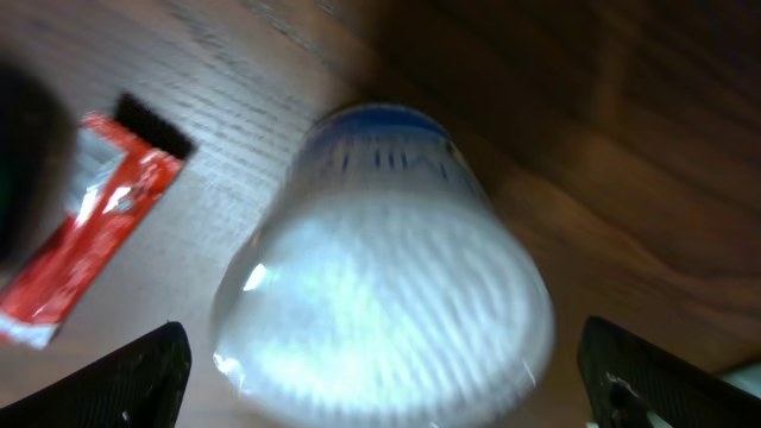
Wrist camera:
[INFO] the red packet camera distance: 0.14 m.
